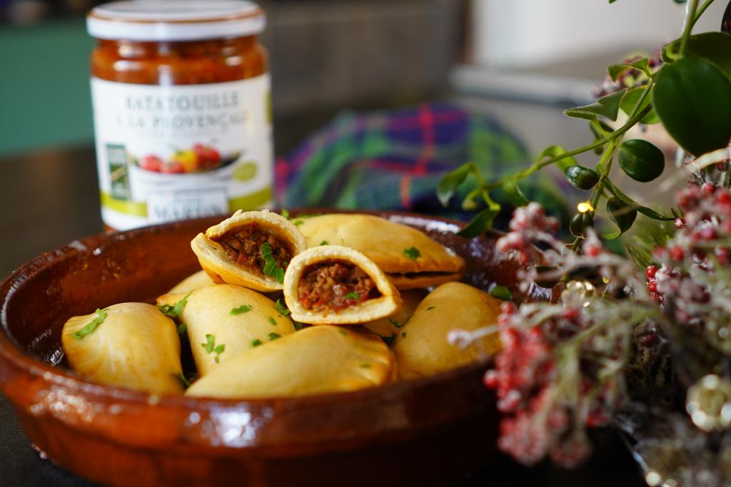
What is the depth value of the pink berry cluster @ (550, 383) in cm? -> 38.8 cm.
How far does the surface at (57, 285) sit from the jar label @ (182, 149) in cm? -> 13.2 cm.
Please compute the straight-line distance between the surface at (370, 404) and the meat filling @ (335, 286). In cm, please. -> 8.2 cm.
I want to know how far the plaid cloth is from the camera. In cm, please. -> 82.6 cm.
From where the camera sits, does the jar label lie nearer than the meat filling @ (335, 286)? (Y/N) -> N.
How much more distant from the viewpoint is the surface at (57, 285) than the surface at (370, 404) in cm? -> 10.6 cm.
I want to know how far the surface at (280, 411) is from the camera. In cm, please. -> 39.0 cm.
